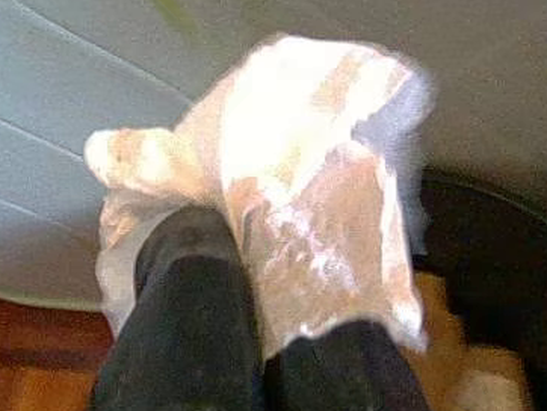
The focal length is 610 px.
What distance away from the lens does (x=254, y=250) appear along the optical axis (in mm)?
74

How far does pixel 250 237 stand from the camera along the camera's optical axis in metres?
0.076

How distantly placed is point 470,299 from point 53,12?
35.6 cm

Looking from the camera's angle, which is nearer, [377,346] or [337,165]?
[377,346]

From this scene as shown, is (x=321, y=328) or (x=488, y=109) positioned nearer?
(x=321, y=328)

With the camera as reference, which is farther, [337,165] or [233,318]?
[337,165]

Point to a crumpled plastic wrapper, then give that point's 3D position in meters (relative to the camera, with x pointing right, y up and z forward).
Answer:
(305, 179), at (0.004, 0.004, 0.084)

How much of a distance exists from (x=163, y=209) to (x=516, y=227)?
0.371 meters

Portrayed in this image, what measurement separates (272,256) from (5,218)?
52.6cm

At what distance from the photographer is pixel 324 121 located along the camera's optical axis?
9.4cm

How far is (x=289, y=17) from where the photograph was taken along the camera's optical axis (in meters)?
0.332

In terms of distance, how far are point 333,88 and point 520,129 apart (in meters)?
0.334

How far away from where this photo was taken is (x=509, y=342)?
1.493 feet

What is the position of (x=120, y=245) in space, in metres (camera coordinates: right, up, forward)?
(-0.029, -0.008, 0.113)

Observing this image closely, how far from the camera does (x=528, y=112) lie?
1.265 ft

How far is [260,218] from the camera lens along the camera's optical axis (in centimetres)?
7.8

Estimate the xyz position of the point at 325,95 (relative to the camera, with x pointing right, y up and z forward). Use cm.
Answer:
(0.8, 1.7, 9.8)

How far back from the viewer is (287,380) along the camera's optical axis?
5.9 cm
